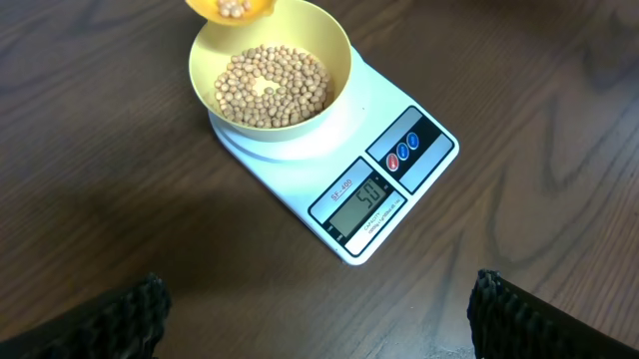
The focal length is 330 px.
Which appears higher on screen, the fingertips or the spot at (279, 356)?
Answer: the fingertips
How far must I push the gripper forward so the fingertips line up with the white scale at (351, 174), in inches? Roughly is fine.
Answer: 7 in
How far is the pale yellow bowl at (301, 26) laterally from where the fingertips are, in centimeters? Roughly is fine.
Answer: left 2 cm
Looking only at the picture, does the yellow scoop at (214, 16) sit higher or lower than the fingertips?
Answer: higher
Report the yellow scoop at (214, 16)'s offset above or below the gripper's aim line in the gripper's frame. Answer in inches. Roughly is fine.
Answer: up 3 in
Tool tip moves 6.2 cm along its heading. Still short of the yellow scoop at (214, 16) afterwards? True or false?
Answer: true
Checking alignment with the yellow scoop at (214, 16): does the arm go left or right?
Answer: left
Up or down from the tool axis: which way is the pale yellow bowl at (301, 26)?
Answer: up
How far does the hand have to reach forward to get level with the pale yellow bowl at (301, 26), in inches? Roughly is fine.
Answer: 9 in
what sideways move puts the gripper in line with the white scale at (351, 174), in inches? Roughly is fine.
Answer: right 1 in
